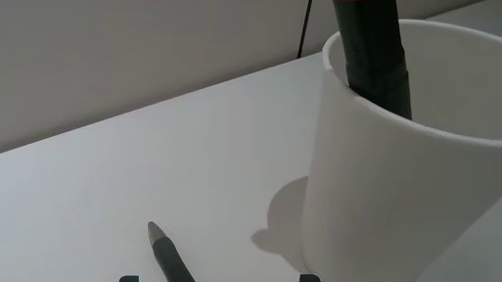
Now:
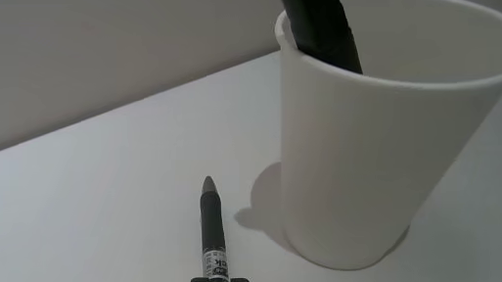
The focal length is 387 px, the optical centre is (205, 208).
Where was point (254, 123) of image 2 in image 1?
[271, 138]
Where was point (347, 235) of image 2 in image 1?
[372, 270]
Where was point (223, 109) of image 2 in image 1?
[240, 120]
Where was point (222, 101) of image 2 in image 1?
[239, 111]
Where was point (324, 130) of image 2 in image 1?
[366, 171]
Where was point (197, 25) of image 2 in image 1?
[218, 32]
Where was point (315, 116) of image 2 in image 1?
[359, 156]
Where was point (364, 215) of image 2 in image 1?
[393, 254]
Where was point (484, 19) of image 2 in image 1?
out of view
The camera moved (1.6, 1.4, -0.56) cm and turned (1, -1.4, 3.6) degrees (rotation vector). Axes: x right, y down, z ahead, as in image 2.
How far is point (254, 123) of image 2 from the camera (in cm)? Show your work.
Same point in image 1: (271, 138)
Lens distortion: small
Without the rotation = (271, 138) rotated by (-1, 1.4, -3.6) degrees = (276, 140)
Disparity in x = 276 - 254 = 22 px
Pixels from centre = 276 - 205 = 71 px
Depth = (focal length * move right - pixels from centre * move ahead) / disparity = (387 * 1.6 - 71 * (-0.56)) / 22 = (619.2 - (-39.76)) / 22 = 658.96 / 22 = 30.0 cm
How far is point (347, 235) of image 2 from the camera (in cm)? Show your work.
Same point in image 1: (372, 270)
Lens distortion: small
Without the rotation = (372, 270) rotated by (-1, 1.4, -3.6) degrees = (388, 267)
Disparity in x = 388 - 347 = 41 px
Pixels from centre = 388 - 205 = 183 px
Depth = (focal length * move right - pixels from centre * move ahead) / disparity = (387 * 1.6 - 183 * (-0.56)) / 41 = (619.2 - (-102.48)) / 41 = 721.68 / 41 = 17.6 cm
